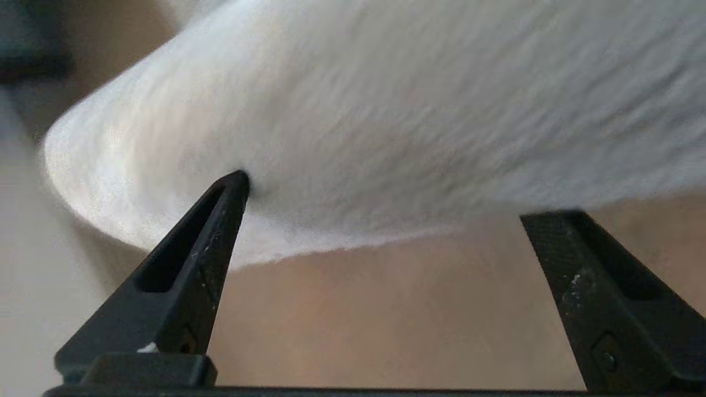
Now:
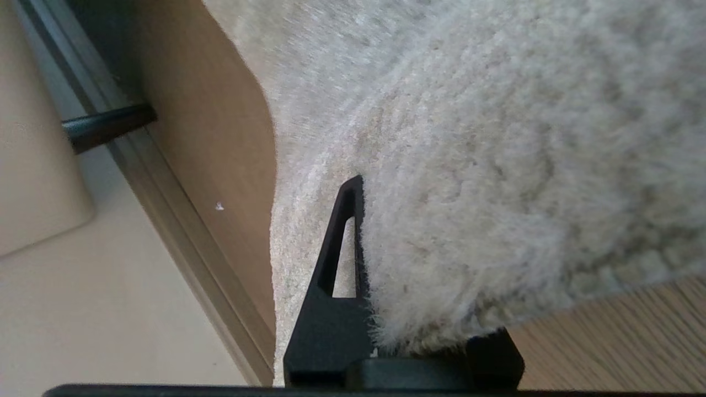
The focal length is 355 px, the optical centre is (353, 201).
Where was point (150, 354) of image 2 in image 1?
[26, 331]
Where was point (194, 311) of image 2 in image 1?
[88, 289]
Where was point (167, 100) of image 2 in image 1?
[96, 62]
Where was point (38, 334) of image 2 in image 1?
out of view
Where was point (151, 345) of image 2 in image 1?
[29, 321]
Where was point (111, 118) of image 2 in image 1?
[19, 63]
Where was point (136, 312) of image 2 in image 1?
[15, 284]
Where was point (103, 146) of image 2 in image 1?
[2, 91]
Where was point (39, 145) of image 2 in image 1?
out of view
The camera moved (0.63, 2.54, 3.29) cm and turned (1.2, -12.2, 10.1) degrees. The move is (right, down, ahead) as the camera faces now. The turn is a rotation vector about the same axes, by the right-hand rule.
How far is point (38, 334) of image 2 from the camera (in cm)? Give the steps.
Match in image 1: out of view, so can't triangulate
Depth ≈ 48.9 cm
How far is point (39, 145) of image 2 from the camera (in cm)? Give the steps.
Match in image 1: out of view, so can't triangulate
Depth ≈ 38.9 cm
